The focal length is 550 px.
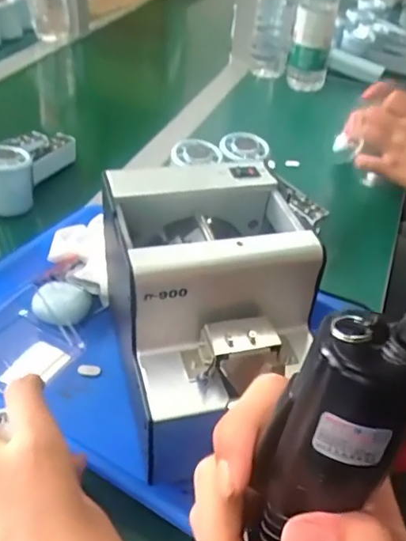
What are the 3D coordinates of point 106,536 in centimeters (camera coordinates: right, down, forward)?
(-4.4, 12.1, 24.5)

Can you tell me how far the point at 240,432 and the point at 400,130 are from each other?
0.489m

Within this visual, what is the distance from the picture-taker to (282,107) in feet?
3.279

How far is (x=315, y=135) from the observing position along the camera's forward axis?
3.382 ft

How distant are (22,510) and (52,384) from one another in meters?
0.202

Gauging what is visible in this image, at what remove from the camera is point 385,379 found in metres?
0.154

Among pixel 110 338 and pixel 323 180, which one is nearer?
pixel 110 338

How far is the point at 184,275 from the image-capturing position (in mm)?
332

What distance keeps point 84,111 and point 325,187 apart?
682 millimetres

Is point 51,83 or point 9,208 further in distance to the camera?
point 51,83

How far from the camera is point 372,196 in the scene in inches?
28.28

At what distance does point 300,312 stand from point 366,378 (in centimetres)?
22.2

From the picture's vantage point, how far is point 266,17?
900 mm

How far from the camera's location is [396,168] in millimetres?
604

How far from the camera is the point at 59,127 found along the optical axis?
116.9 centimetres

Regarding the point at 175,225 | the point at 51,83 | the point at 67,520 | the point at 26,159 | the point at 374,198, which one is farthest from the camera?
the point at 51,83

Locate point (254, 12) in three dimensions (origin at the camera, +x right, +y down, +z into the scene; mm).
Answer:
(84, -421, 934)

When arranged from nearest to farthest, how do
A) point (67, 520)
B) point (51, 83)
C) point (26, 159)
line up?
1. point (67, 520)
2. point (26, 159)
3. point (51, 83)

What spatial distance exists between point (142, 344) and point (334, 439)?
0.659 ft

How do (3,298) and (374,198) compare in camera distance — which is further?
(374,198)

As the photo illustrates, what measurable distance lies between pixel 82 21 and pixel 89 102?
169 mm

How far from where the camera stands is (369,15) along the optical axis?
1125 mm

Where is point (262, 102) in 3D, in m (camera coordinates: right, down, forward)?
(0.105, -0.297, 1.001)
